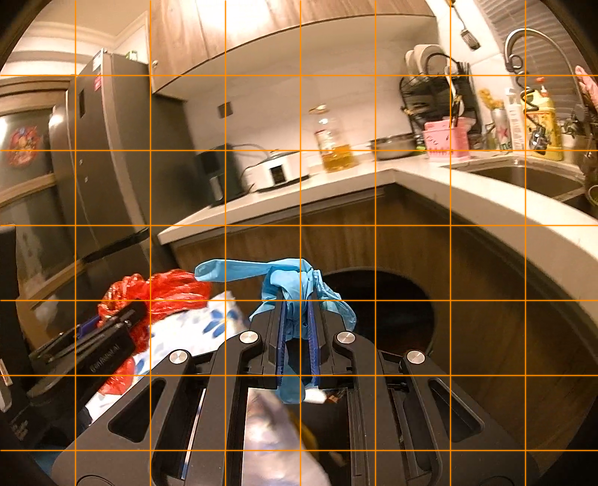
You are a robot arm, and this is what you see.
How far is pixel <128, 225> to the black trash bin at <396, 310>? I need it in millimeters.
964 millimeters
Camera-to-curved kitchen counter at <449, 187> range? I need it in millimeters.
329 millimeters
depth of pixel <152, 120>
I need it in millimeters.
890 millimeters
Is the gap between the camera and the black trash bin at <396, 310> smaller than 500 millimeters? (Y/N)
Y
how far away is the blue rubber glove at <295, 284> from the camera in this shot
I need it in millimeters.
122 millimeters
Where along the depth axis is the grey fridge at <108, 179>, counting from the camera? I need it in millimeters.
685 millimeters
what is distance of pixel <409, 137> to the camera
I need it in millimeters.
916 millimeters
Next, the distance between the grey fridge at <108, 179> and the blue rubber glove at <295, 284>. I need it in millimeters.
999 millimeters
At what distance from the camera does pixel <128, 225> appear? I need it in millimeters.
751 millimeters
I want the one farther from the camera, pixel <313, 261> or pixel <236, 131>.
pixel <236, 131>
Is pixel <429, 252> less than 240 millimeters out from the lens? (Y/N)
N
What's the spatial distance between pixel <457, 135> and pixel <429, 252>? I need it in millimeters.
373 millimeters
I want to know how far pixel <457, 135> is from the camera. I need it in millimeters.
510 millimeters
